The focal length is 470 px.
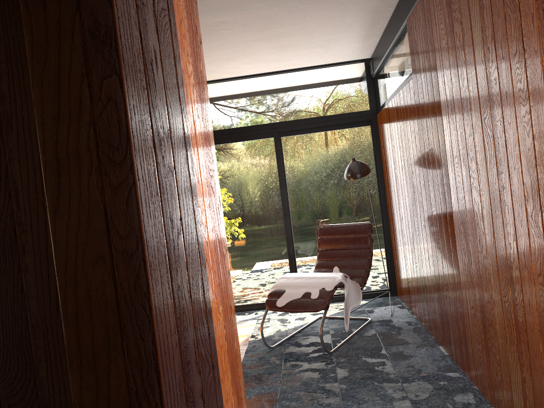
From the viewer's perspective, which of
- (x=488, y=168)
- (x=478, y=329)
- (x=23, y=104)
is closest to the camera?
(x=23, y=104)

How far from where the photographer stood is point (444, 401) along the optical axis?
2.62 meters

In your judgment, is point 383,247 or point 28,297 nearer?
point 28,297

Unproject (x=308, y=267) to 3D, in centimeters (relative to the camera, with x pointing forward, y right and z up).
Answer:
(523, 40, -70)

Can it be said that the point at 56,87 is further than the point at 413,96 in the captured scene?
No

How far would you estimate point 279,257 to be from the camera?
5199 mm

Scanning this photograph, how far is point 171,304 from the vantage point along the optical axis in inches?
33.7

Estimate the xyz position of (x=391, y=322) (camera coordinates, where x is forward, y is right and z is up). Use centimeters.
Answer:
(417, 106, -105)

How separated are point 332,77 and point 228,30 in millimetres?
1720

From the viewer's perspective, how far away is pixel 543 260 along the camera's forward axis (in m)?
1.76

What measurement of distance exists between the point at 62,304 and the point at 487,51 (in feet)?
6.48

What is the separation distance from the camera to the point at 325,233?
4.69 meters

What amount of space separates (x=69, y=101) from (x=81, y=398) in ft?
1.58

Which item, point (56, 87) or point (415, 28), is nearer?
point (56, 87)

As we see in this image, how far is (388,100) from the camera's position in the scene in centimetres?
446

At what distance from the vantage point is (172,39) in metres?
1.10

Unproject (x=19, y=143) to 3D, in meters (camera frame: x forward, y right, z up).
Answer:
(1.38, -0.74, 0.18)

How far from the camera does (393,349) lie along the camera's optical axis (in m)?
3.51

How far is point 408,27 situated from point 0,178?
2.87 m

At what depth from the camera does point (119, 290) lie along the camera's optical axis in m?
0.76

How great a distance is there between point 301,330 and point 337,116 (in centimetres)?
229

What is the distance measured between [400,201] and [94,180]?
3888 mm

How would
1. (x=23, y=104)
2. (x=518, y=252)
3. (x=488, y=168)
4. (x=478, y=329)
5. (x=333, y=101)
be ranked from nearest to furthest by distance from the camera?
(x=23, y=104)
(x=518, y=252)
(x=488, y=168)
(x=478, y=329)
(x=333, y=101)
